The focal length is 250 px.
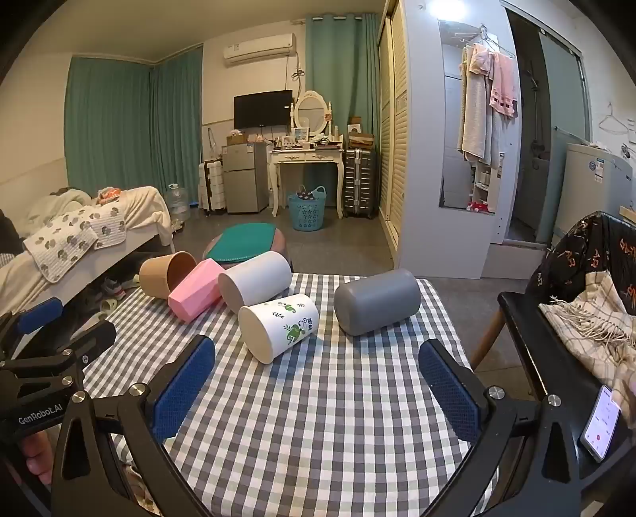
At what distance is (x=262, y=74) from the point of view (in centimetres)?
219.5

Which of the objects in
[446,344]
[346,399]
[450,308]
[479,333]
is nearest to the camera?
[346,399]

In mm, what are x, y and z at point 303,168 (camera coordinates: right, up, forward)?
(-162, 1089, 2532)

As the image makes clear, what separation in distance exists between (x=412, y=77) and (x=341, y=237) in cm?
134.2

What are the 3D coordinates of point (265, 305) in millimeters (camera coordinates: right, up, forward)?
(-59, -43, 268)

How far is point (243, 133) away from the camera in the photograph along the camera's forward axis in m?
2.542

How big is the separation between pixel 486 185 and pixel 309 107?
2.044 meters

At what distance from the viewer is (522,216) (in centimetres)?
188.3

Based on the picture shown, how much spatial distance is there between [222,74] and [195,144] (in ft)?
3.440

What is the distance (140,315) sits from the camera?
0.339m

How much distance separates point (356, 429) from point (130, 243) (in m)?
1.624

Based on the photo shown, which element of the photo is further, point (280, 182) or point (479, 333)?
point (280, 182)

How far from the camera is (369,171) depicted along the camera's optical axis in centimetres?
222.2

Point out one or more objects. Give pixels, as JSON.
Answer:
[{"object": "phone", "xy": [600, 422]}, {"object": "black chair", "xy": [535, 331]}]

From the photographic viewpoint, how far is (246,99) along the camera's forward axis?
7.585 feet

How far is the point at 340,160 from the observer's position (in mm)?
2201

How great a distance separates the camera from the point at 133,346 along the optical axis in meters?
0.272

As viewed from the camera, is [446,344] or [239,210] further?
[239,210]
